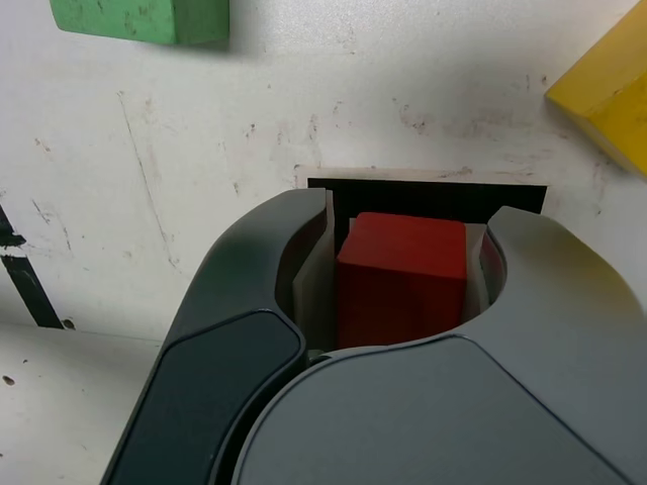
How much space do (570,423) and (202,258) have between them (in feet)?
0.59

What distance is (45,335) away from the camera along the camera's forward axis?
0.26 metres

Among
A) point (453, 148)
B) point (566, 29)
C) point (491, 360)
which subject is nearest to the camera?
point (491, 360)

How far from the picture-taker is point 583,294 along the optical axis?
72 millimetres

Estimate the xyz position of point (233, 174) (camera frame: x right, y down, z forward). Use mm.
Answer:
(-39, -31, 176)

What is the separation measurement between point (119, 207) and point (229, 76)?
9.0cm

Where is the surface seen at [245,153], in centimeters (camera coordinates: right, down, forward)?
(-3.2, -3.9, 17.0)

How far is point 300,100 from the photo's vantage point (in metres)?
0.15

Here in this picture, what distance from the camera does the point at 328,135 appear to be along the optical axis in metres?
0.16

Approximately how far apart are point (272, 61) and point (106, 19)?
0.06 meters

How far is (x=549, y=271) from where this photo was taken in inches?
3.05

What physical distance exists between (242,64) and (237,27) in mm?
12

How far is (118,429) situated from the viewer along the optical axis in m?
0.31

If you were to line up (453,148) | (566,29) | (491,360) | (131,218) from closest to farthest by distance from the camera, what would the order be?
1. (491,360)
2. (566,29)
3. (453,148)
4. (131,218)

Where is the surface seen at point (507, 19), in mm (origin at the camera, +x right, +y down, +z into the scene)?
(62, -74, 129)

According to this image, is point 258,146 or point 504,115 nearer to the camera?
point 504,115

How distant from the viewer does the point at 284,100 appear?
0.510 ft

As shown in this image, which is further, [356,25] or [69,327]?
[69,327]

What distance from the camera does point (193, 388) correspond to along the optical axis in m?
0.06

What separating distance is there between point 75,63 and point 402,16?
13.2 cm

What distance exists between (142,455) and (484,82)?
0.486 feet

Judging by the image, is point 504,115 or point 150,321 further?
point 150,321

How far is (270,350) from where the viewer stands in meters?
0.07
